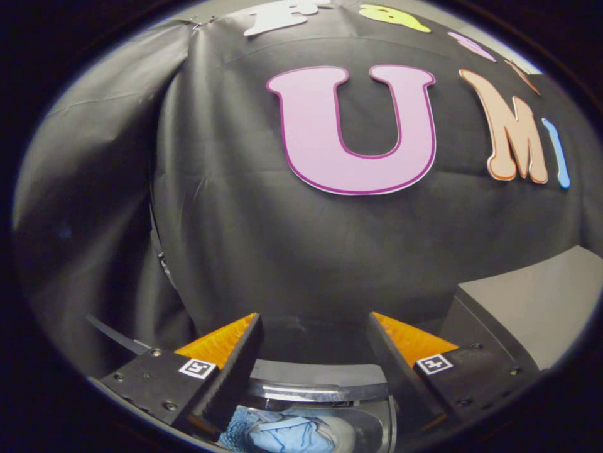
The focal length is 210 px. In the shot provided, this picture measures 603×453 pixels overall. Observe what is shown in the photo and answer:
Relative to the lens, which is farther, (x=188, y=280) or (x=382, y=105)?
(x=188, y=280)

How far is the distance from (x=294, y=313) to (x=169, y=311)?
9.06 inches

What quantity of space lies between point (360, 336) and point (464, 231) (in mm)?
228

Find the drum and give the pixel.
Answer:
[370,430]

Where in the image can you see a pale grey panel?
(533, 308)

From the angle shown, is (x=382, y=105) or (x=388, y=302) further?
(x=388, y=302)

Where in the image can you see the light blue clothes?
[282, 434]

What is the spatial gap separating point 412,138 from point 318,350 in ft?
1.209

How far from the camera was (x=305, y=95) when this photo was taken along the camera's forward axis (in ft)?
0.635

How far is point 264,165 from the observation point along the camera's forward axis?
0.237 metres

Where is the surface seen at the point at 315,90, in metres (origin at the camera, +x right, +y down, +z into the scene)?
(0.011, -0.183, 0.190)

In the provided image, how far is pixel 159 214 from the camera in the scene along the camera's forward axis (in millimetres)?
267

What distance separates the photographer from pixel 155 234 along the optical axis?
284 millimetres

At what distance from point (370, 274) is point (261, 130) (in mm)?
246

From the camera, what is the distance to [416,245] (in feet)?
0.725

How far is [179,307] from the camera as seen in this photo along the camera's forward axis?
303mm

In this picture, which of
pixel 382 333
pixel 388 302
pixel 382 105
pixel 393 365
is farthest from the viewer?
pixel 388 302

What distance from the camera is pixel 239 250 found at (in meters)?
0.265

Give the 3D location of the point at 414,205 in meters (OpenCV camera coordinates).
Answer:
(0.130, -0.029, 0.211)

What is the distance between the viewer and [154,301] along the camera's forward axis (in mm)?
262
